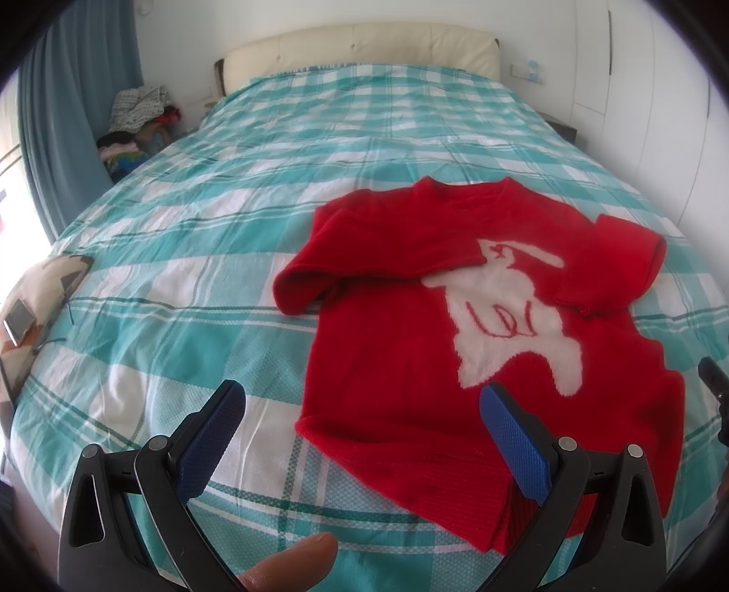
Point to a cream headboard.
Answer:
(365,50)

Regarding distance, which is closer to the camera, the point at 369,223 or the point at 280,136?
the point at 369,223

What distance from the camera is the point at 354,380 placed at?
20.7cm

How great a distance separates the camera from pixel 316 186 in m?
0.41

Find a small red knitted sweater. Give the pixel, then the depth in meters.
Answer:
(401, 346), 0.222 meters

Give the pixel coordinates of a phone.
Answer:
(18, 319)

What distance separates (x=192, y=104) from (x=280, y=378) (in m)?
2.29

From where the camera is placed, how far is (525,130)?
700 millimetres

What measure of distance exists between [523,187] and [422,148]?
0.28 m

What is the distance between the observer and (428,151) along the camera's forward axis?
519 mm

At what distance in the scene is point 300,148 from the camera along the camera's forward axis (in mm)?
606

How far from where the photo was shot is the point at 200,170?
604 mm

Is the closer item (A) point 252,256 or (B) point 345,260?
(B) point 345,260

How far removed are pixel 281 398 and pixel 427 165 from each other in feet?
1.41

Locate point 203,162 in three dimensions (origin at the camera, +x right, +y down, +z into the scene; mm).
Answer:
(-443, -396, 632)

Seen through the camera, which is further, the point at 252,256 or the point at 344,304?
the point at 252,256

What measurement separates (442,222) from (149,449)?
34.7 centimetres

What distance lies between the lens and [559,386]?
17.3 cm

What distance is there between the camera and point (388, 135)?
26.16 inches

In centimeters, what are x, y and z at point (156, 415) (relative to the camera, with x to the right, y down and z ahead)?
(-18.5, 10.1, 19.1)
